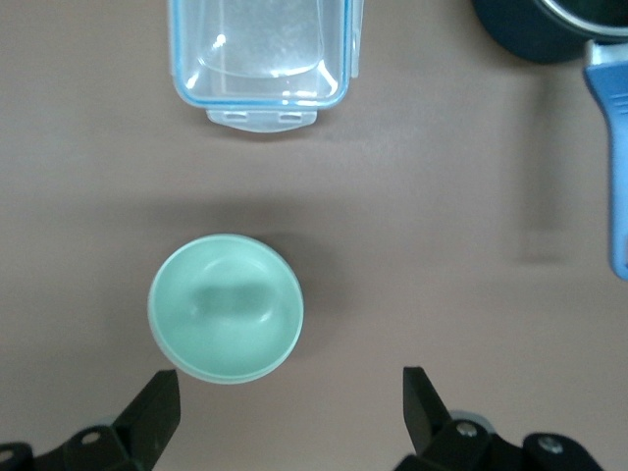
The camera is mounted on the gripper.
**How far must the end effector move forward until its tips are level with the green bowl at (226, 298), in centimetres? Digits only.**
20.9

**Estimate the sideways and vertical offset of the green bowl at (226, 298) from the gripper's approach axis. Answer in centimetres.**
left: 7.6; down: 2.5

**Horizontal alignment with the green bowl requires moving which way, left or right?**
left

